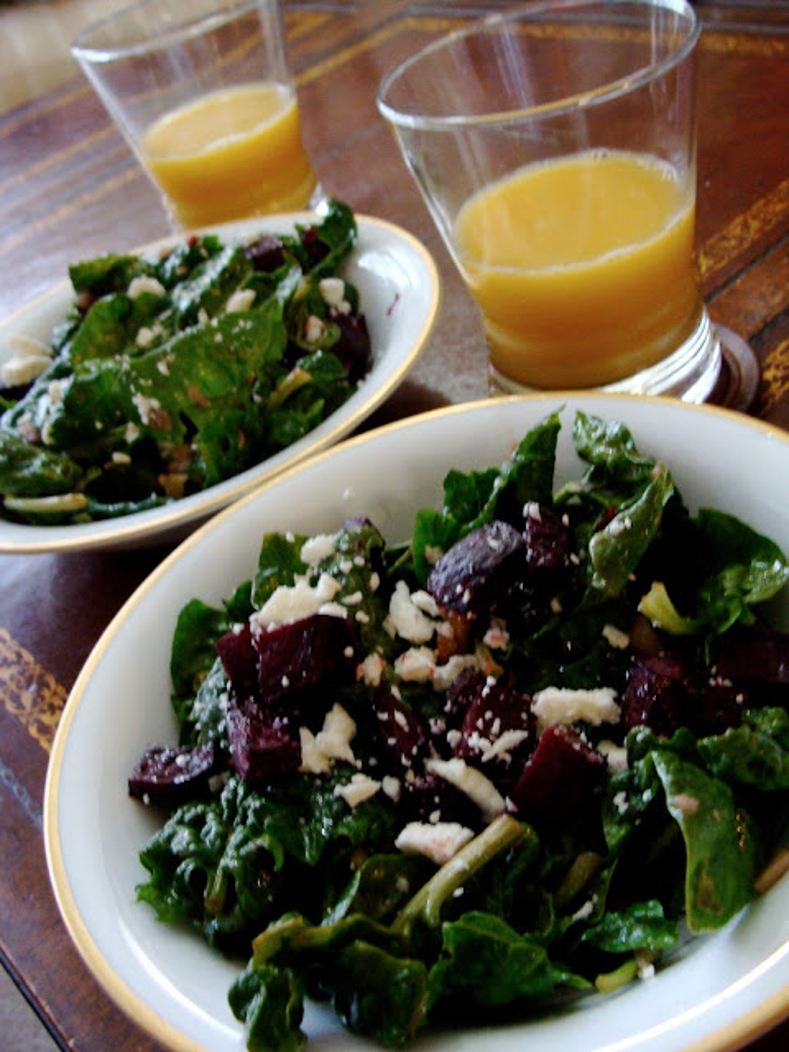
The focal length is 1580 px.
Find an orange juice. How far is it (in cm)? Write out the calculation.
Position in the image: (582, 268)
Opposite edges: (489, 341), (691, 186)
Size in pixels = √((691 − 489)² + (341 − 186)²) = 255 px
Real size ≈ 6.8 cm
Distance from the camera = focal length × real size / size in pixels = 1580 × 6.8 / 255 = 42.1 cm
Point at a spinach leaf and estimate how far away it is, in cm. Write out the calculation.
Position in the image: (709, 842)
Opposite edges: (686, 760), (730, 919)
Size in pixels = √((730 − 686)² + (919 − 760)²) = 165 px
Real size ≈ 3.1 cm
Distance from the camera = focal length × real size / size in pixels = 1580 × 3.1 / 165 = 29.7 cm
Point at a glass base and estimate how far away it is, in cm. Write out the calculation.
Position in the image: (658, 377)
Opposite edges: (492, 393), (720, 362)
Size in pixels = √((720 − 492)² + (393 − 362)²) = 230 px
Real size ≈ 6.3 cm
Distance from the camera = focal length × real size / size in pixels = 1580 × 6.3 / 230 = 43.3 cm
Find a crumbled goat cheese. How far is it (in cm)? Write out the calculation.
Position in the image: (576, 705)
Opposite edges: (531, 707), (617, 705)
Size in pixels = √((617 − 531)² + (707 − 705)²) = 86 px
Real size ≈ 1.8 cm
Distance from the camera = focal length × real size / size in pixels = 1580 × 1.8 / 86 = 33.1 cm
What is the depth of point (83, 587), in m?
0.460
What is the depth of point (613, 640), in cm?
34.0
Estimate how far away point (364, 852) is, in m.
0.322
